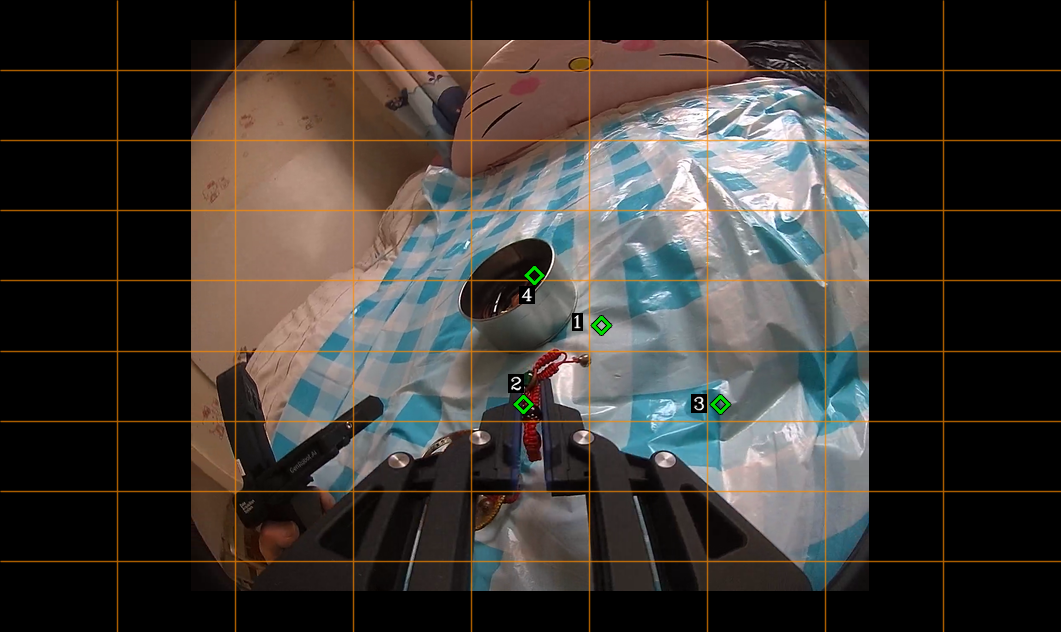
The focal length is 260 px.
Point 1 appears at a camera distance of 7.4 in.
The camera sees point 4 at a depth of 10.0 in.
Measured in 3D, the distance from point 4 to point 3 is 7.8 in.
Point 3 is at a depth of 4.1 in.
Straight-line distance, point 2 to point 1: 4.0 in.
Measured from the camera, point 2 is 4.4 in away.
